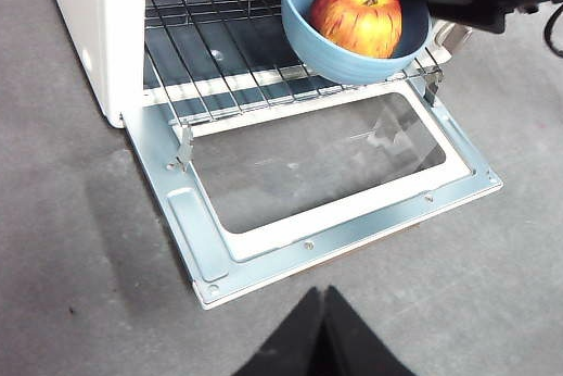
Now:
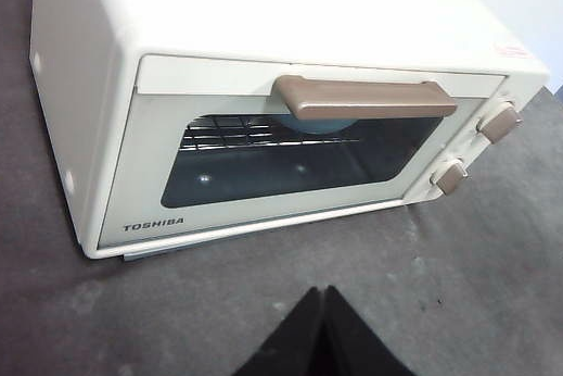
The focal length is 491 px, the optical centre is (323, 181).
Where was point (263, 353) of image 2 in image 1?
on the gripper
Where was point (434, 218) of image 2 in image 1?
[444, 82]
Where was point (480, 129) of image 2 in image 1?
out of view
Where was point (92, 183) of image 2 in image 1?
[103, 53]
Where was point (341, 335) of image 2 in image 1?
on the gripper
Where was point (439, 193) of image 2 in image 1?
[448, 56]
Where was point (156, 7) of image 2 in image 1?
out of view
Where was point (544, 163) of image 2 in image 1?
out of view
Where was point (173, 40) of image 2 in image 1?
out of view
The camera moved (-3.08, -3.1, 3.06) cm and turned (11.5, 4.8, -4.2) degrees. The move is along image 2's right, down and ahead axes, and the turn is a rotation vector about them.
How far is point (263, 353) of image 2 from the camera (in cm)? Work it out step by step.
In image 1: it moves with the camera, so can't triangulate
Depth: about 8.9 cm
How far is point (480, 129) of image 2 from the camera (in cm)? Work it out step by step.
In image 1: out of view, so can't triangulate
Depth: about 44.8 cm
